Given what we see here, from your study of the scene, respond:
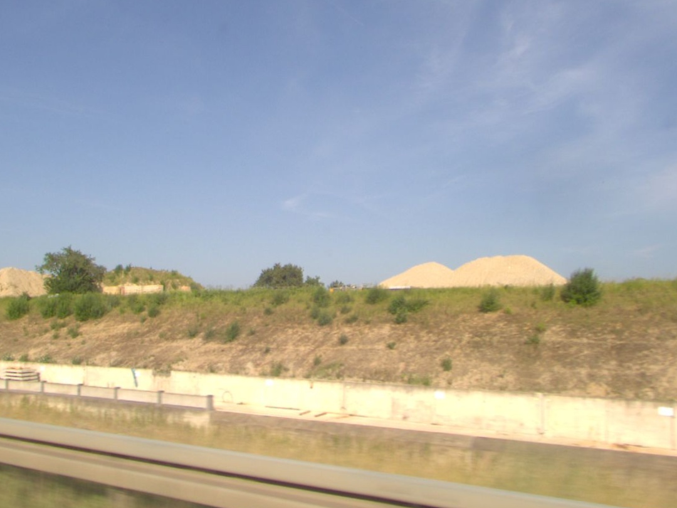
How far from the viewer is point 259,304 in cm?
5746

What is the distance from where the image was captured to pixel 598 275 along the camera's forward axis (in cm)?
4572

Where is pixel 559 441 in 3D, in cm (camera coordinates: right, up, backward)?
(956, -791, -2735)

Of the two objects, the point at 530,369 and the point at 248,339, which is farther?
the point at 248,339

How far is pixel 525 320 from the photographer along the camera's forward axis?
1761 inches

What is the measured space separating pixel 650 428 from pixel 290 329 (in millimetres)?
29780

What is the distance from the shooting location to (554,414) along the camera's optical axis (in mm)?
28315

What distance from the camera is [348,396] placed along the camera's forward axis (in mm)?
32775

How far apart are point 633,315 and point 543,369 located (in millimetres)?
8530

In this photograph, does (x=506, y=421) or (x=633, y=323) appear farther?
(x=633, y=323)

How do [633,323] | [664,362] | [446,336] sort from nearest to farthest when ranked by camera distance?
[664,362] < [633,323] < [446,336]

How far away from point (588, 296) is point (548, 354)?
698 cm

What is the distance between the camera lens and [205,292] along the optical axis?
6320 centimetres

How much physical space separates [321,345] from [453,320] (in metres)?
10.1

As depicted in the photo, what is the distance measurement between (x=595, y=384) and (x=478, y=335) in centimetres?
950

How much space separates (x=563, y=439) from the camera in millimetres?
27775

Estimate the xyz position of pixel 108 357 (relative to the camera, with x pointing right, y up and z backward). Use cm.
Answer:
(-2070, -884, -5295)

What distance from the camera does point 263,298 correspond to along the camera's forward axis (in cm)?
5801

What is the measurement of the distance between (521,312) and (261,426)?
30.4 metres

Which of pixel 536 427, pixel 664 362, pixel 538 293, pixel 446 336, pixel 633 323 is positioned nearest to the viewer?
pixel 536 427

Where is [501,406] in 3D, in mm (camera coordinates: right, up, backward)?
(7579, -6916, -29305)

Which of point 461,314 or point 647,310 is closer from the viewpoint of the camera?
point 647,310

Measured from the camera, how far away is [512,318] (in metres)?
45.5
